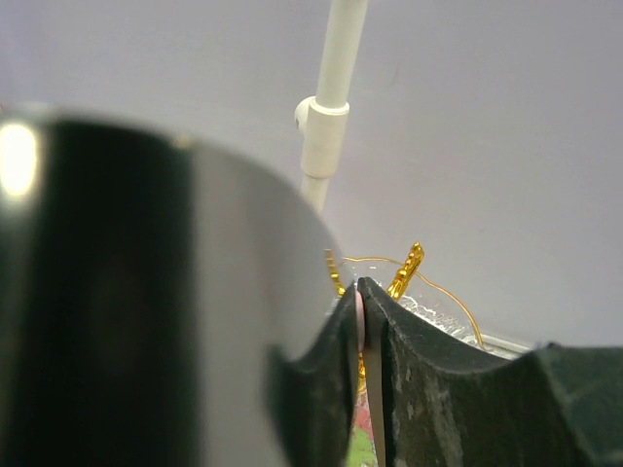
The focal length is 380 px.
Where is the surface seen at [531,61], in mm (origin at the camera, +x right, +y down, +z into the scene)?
(191, -154, 332)

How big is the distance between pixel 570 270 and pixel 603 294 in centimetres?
5.6

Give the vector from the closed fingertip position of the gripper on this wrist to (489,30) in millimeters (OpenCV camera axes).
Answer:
(157, -197, 177)

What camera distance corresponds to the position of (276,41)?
37.7 cm

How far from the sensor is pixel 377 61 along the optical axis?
37.2 centimetres

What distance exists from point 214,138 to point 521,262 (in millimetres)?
414

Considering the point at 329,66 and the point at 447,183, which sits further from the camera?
the point at 447,183

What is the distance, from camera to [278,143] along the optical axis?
456 mm

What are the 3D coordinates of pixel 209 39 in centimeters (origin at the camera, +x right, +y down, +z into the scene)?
(-10.9, -20.5, 39.5)

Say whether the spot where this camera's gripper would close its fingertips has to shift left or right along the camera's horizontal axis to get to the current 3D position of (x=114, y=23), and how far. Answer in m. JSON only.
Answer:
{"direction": "left", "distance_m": 0.213}

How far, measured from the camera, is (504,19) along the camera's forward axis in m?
0.32

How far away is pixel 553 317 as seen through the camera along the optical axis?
519mm

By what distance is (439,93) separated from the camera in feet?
1.23

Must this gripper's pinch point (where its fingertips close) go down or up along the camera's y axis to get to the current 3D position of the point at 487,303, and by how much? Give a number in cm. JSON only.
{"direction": "down", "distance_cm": 7.5}

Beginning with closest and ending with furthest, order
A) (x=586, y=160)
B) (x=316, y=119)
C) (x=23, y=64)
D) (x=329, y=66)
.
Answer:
(x=329, y=66) → (x=316, y=119) → (x=586, y=160) → (x=23, y=64)

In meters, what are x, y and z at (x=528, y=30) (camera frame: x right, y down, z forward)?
(0.180, -0.174, 0.318)

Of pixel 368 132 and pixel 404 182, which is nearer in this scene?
pixel 368 132

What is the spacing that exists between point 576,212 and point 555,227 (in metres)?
0.03

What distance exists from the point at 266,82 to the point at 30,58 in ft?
1.04

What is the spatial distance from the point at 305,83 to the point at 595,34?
10.04 inches

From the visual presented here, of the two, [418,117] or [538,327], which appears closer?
[418,117]

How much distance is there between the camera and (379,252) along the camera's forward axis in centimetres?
53.0

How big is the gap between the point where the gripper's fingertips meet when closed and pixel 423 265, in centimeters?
40.7

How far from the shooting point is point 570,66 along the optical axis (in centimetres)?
32.6

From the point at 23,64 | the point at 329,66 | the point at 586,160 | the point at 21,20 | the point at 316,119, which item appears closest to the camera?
the point at 329,66

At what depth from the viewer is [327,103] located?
30.5 centimetres

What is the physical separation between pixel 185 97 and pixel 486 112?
33.4 centimetres
